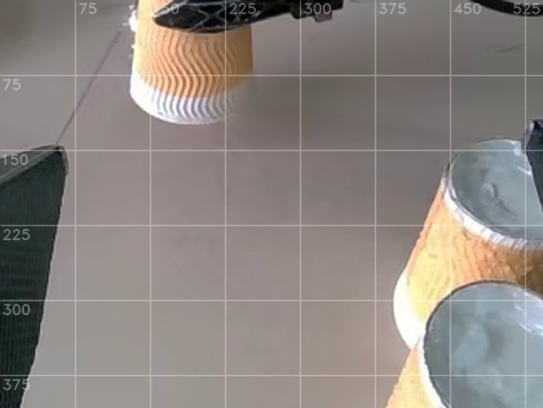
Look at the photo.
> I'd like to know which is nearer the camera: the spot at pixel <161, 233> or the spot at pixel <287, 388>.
The spot at pixel <287, 388>
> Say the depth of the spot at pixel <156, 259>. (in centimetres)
32.8 centimetres
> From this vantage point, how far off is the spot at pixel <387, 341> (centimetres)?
29.6 centimetres
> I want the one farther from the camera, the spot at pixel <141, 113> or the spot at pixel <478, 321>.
The spot at pixel <141, 113>
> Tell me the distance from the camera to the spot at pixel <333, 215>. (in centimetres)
34.6 centimetres
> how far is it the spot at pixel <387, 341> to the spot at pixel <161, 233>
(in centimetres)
12.3 centimetres
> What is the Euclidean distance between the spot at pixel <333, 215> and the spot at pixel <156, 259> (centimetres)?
9.3 centimetres
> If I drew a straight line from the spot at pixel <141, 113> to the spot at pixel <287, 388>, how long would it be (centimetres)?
19.9 centimetres
